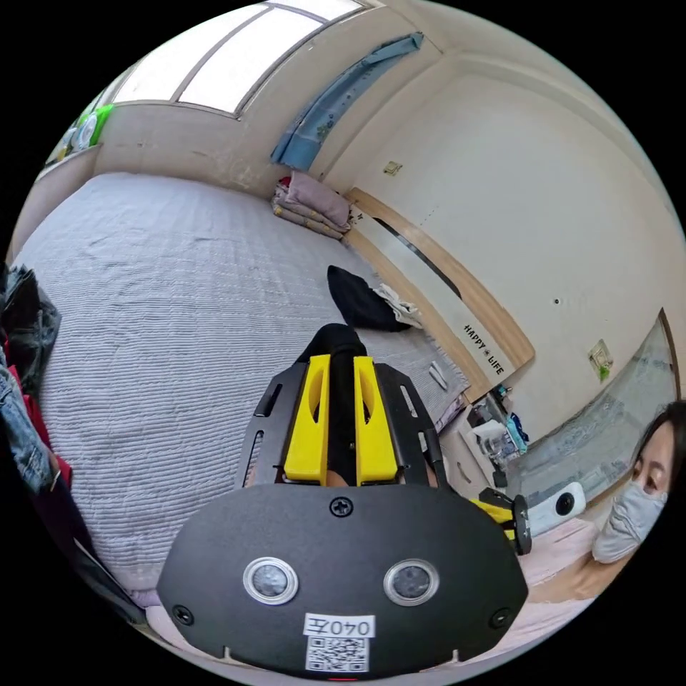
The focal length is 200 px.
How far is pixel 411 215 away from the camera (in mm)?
1541

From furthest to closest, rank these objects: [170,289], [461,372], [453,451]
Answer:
[461,372] > [453,451] > [170,289]

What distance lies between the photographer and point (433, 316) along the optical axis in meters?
1.447

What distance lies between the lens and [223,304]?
59.1 cm

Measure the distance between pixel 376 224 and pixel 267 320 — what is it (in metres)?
1.648

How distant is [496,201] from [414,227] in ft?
2.491

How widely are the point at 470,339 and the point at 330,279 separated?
1054mm

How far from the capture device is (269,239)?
110.3cm

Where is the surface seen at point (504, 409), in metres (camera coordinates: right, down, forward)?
(1.117, 0.419, 1.115)

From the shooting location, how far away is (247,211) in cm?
120.0

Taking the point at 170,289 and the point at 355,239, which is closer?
the point at 170,289

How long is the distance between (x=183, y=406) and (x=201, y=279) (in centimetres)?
47.9

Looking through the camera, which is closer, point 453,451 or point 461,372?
point 453,451

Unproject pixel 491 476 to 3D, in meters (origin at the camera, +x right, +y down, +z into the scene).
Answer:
(0.860, 0.746, 0.853)

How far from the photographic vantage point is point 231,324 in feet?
1.851

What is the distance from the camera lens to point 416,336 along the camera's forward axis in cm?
141.6

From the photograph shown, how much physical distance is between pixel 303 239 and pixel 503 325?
1615 mm

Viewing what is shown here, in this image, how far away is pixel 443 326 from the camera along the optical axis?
140.1 centimetres

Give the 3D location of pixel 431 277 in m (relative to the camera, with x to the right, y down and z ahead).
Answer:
(0.684, -0.575, 1.457)

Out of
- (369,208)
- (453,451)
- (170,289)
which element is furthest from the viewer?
(369,208)

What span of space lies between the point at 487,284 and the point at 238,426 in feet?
5.445

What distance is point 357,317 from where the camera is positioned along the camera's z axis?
3.159ft

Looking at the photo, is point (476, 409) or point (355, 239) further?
point (355, 239)
